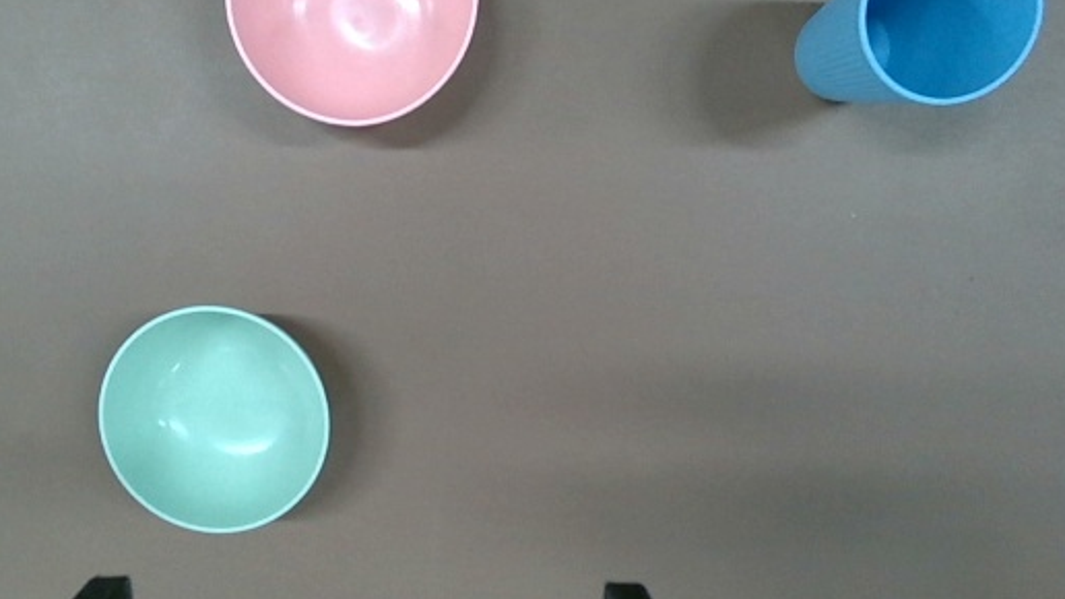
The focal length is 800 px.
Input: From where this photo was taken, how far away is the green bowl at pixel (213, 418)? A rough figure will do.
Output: 51 cm
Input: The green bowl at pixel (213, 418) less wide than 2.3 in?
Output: no
